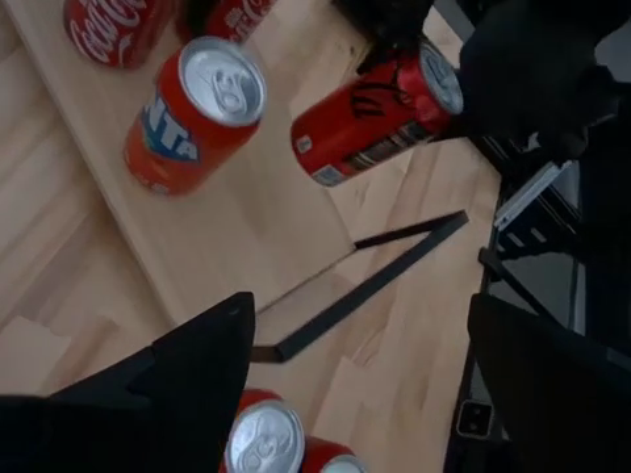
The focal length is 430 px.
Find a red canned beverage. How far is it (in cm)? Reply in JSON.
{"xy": [115, 26], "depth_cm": 28.7}
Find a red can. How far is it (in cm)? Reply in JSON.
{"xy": [333, 453], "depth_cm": 29.4}
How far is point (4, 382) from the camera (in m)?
0.28
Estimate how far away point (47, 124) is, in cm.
33.5
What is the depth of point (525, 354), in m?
0.08
